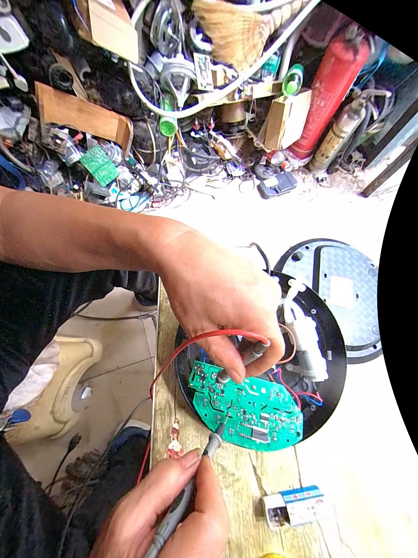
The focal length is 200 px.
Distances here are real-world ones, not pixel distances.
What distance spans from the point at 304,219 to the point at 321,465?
1.024 m

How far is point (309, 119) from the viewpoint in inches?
33.97

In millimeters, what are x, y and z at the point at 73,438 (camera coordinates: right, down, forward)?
(-433, 508, 634)

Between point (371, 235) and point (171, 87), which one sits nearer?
point (171, 87)

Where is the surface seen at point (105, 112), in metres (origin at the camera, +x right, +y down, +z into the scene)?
(-0.402, -0.647, 0.776)

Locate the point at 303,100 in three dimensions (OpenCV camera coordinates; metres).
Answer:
(0.377, -0.712, 0.795)

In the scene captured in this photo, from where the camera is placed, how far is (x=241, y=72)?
0.770 meters

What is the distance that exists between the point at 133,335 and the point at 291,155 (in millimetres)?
1134

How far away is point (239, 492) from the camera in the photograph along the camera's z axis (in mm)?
249

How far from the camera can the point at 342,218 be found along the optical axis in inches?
41.29

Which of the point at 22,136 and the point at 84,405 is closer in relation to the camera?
the point at 84,405

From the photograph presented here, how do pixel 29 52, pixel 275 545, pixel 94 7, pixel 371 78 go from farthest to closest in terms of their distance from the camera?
pixel 371 78 > pixel 29 52 > pixel 94 7 > pixel 275 545

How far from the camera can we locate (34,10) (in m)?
0.564

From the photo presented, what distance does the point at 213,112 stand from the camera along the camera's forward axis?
2.710 feet

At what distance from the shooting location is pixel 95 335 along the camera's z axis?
2.444 ft

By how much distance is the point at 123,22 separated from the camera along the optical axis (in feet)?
1.922

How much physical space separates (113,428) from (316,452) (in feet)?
2.114

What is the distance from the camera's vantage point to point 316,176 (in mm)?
1044

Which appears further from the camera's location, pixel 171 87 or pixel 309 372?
pixel 171 87

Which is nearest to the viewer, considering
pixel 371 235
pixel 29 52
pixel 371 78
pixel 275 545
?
pixel 275 545

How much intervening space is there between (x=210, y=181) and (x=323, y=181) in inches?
23.35

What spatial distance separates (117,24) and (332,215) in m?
1.102

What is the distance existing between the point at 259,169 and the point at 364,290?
910mm
